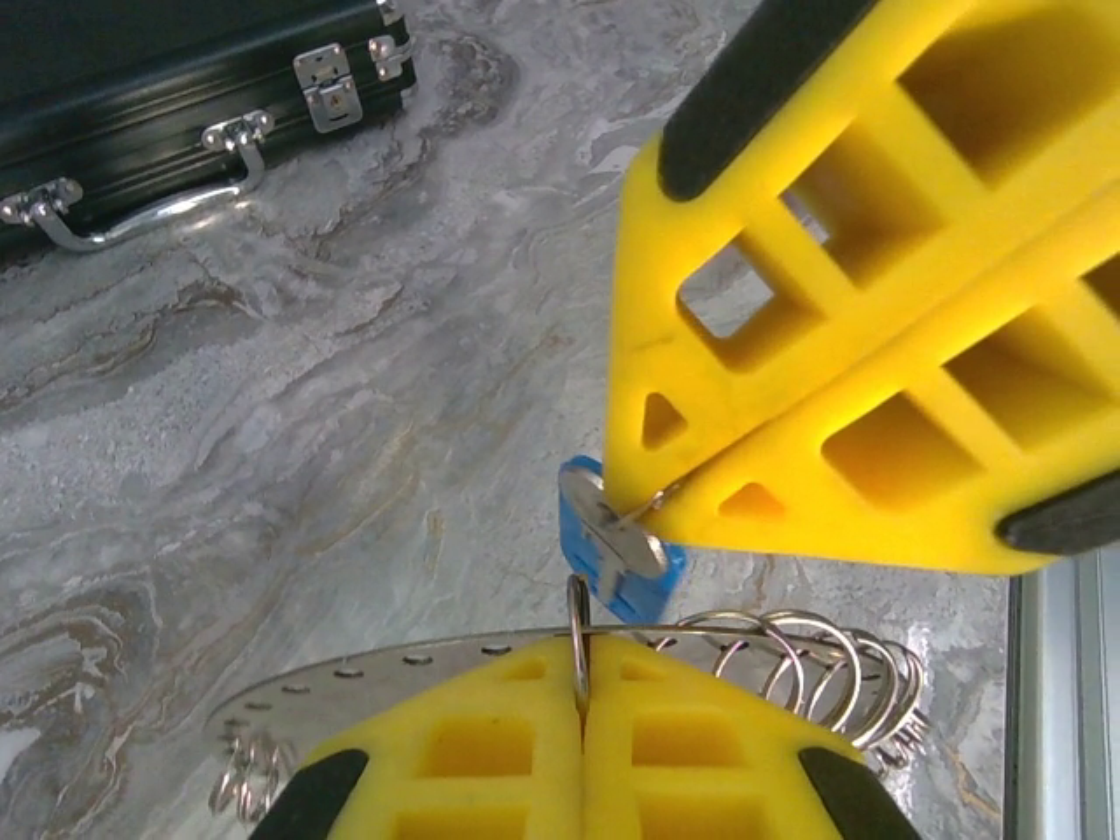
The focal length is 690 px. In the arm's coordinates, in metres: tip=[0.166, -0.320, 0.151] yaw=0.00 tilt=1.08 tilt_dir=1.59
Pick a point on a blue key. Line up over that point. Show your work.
Blue key: at (613, 564)
Where the gripper would land: (589, 811)
Error right in the image ~ 0.005 m
Error up in the image ~ 0.017 m
Image right, in the arm's axes = (cos(yaw), sin(yaw)) = (cos(0.00), sin(0.00)) = (1.000, 0.000)
Image up, in the arm's axes = (-sin(yaw), cos(yaw)) = (0.000, 1.000)
Move = error right * image right + error up * image up = 0.005 * (1.000, 0.000) + 0.017 * (0.000, 1.000) = (0.005, 0.017) m
Goal = tip + move = (0.166, -0.320) + (0.005, 0.017) = (0.171, -0.303) m
Distance to move = sqrt(0.005**2 + 0.017**2) = 0.018 m
Lined up before the move (within 0.02 m)? 0.018 < 0.02, so yes
